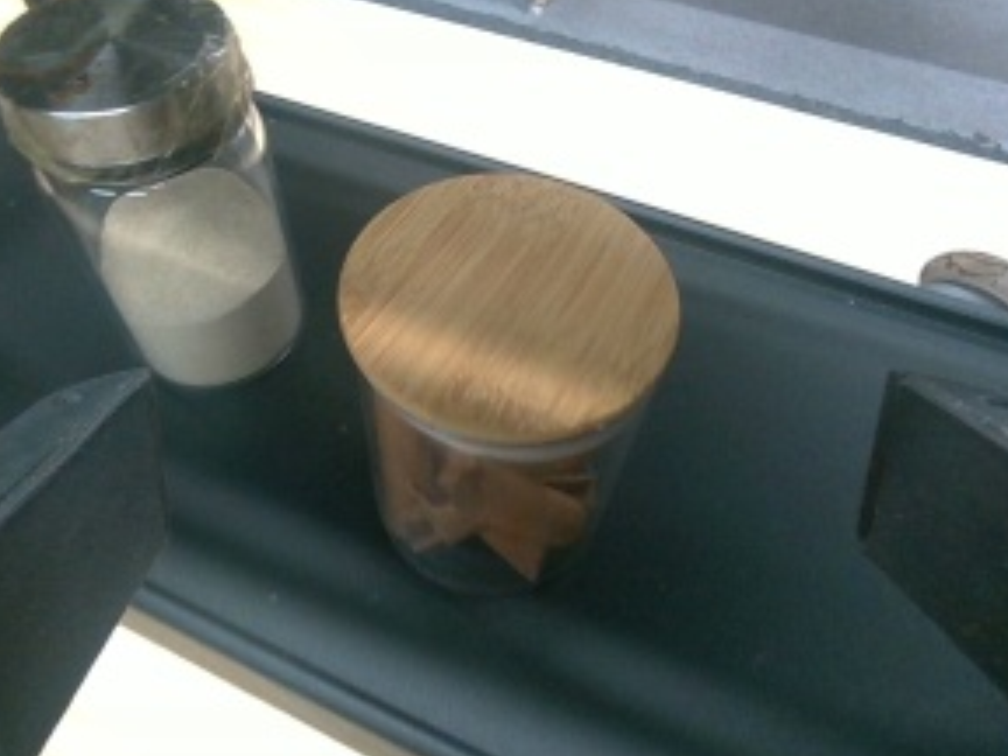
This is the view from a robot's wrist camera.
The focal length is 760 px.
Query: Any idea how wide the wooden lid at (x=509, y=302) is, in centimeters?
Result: Roughly 6.5cm.
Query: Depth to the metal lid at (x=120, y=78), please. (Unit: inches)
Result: 6.5in from the camera.
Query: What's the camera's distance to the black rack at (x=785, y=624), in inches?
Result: Roughly 7.9in.
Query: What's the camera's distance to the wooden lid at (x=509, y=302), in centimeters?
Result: The depth is 15.0cm.
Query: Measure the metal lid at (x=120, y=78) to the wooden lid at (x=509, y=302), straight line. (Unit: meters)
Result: Roughly 0.098m.
